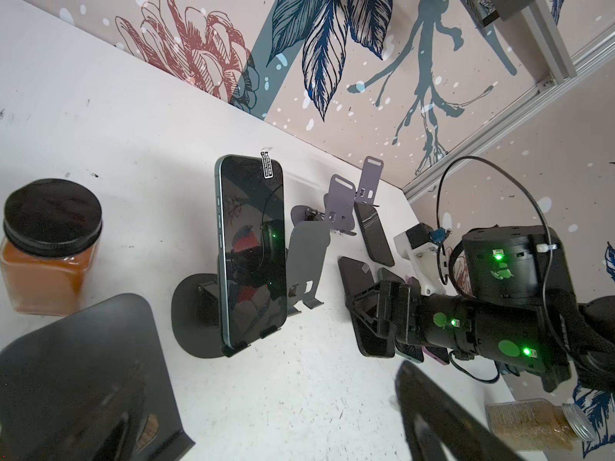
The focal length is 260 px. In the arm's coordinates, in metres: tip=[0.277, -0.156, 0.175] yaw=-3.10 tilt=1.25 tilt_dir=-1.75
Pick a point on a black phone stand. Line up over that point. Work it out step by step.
Black phone stand: pixel (190, 319)
Spot straight below the gripper: (174, 414)
Error right in the image ≈ 0.015 m
Error up in the image ≈ 0.079 m
Image right, in the arm's axes = (cos(yaw), sin(yaw)) = (cos(-3.10), sin(-3.10)) = (-0.999, -0.042)
Image up, in the arm's axes = (-sin(yaw), cos(yaw)) = (0.042, -0.999)
Move = error right * image right + error up * image up = 0.015 * (-0.999, -0.042) + 0.079 * (0.042, -0.999) = (-0.012, -0.080) m
New position = tip + move = (0.277, -0.156) + (-0.012, -0.080) = (0.265, -0.236) m
Length of the move = sqrt((-0.012)^2 + (-0.080)^2) = 0.081 m
Lined up before moving (within 0.02 m)? 0.081 >= 0.02, so no
